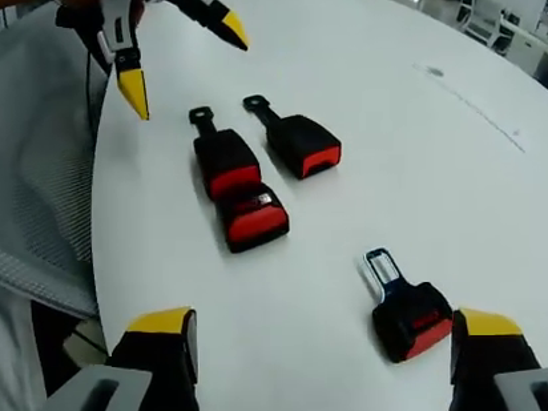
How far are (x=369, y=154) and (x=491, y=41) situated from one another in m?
3.582

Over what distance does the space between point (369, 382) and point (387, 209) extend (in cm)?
16.0

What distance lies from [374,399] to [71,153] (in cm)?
41.5

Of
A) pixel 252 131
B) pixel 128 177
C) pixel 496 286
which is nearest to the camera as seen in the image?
pixel 496 286

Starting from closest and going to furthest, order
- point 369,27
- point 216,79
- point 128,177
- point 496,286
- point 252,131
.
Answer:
point 496,286, point 128,177, point 252,131, point 216,79, point 369,27

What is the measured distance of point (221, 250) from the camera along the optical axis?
222mm

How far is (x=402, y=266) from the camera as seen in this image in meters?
0.214

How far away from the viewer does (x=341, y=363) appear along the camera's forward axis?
0.166 metres

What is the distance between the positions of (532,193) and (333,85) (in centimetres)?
35.5

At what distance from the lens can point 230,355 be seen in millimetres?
169

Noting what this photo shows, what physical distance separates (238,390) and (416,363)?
0.411 ft

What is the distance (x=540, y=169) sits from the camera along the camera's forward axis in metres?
0.319

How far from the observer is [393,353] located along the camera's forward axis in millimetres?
161

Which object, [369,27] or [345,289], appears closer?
[345,289]

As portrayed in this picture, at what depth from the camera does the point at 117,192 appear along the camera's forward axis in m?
0.257

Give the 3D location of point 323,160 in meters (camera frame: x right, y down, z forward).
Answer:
(0.048, -0.044, 0.268)

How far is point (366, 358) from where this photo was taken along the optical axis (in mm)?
167

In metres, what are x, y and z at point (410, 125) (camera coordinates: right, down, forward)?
(0.191, -0.113, 0.354)

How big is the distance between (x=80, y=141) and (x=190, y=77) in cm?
20.1

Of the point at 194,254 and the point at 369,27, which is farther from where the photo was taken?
the point at 369,27

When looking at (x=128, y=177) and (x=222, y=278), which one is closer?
(x=222, y=278)

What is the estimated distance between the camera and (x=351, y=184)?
27.3 centimetres

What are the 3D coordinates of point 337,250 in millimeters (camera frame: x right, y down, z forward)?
(51, 37, 224)
